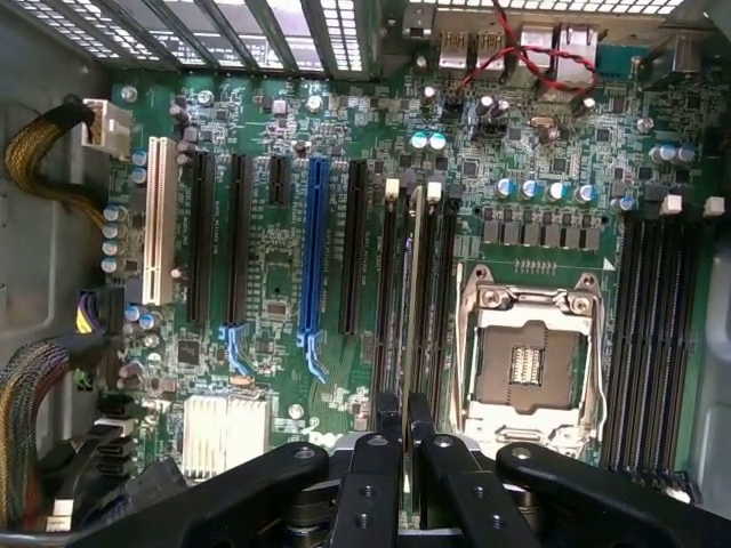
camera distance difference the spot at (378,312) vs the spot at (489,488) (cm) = 15.0
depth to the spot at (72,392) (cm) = 23.3
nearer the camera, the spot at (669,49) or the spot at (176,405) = spot at (669,49)
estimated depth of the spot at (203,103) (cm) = 23.5
